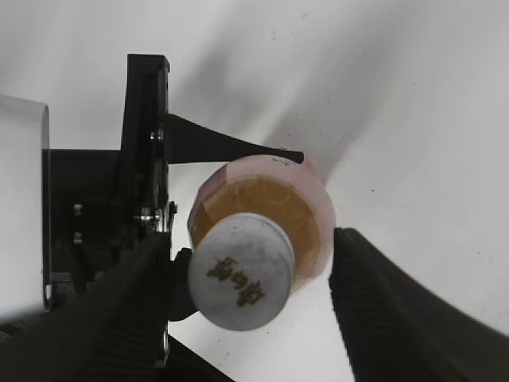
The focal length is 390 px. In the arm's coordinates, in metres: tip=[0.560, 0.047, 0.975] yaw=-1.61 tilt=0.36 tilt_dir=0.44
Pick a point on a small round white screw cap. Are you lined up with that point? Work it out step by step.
Small round white screw cap: pixel (241, 270)
Where the gripper would land: (252, 258)
Offset right in the picture ≈ 0.000 m
Offset up in the picture ≈ 0.003 m
Picture right, in the arm's axes = (cos(yaw), sin(yaw)) = (cos(-1.61), sin(-1.61)) = (-0.039, -0.999)
Picture up, in the arm's axes = (-sin(yaw), cos(yaw)) = (0.999, -0.039)
Move = offset right × picture right + offset up × picture up = 0.000 × (-0.039, -0.999) + 0.003 × (0.999, -0.039) = (0.003, 0.000) m
Goal = tip + move = (0.560, 0.047) + (0.003, 0.000) = (0.563, 0.047) m
Length of the move = √(0.003² + 0.000²) = 0.003 m
Lined up (within 0.02 m)? 0.003 < 0.02, so yes
